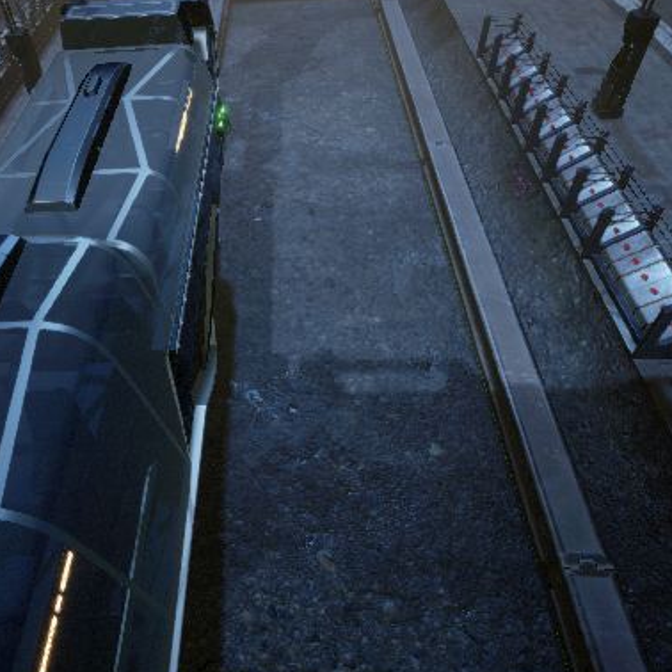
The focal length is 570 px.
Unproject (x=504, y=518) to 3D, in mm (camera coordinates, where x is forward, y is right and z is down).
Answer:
(9775, 2490, 2741)

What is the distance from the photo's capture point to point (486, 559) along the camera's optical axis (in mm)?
9387

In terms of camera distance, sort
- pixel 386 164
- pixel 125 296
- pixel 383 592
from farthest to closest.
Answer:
pixel 386 164
pixel 383 592
pixel 125 296

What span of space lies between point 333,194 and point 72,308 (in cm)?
877

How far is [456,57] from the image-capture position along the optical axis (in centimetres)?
1786

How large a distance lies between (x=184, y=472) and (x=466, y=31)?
1723 centimetres

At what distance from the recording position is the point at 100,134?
662 cm

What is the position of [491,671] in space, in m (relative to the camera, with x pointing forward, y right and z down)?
(8.54, 1.93, 4.33)

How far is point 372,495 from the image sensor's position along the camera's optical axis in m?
9.84

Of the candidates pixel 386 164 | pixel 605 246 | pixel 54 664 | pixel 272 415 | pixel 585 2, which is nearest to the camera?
pixel 54 664

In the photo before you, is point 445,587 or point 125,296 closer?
point 125,296

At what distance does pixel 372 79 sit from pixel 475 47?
321 cm

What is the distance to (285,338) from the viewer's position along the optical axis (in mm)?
11655

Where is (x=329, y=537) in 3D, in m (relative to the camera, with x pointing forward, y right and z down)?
(9.38, -0.19, 3.07)

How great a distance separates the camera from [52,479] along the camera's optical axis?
477 cm

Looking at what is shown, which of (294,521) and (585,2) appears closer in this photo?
(294,521)

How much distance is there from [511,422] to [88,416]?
24.2ft

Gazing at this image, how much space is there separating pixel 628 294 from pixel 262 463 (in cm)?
704

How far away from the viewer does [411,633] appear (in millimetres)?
8706

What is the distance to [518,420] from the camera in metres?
9.98

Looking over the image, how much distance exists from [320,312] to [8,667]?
9.04 meters

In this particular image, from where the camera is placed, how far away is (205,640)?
8407 millimetres

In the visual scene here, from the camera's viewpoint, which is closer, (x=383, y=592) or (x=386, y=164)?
(x=383, y=592)
